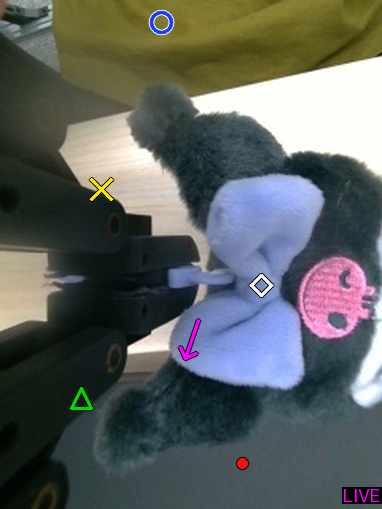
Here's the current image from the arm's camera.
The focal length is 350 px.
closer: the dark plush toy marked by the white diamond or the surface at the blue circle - the dark plush toy marked by the white diamond
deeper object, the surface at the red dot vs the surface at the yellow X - the surface at the yellow X
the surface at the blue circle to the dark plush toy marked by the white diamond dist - 243 mm
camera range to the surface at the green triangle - 62 mm
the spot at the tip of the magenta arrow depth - 70 mm
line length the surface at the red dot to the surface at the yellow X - 152 mm
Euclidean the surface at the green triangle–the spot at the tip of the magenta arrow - 20 mm
